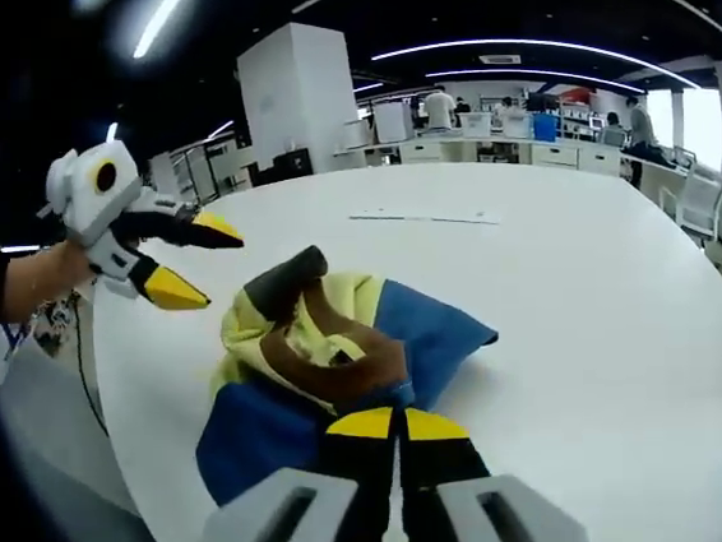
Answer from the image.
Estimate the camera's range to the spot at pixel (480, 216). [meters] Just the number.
0.426

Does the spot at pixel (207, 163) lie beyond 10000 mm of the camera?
No

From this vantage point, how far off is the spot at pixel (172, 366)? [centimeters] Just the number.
25.5

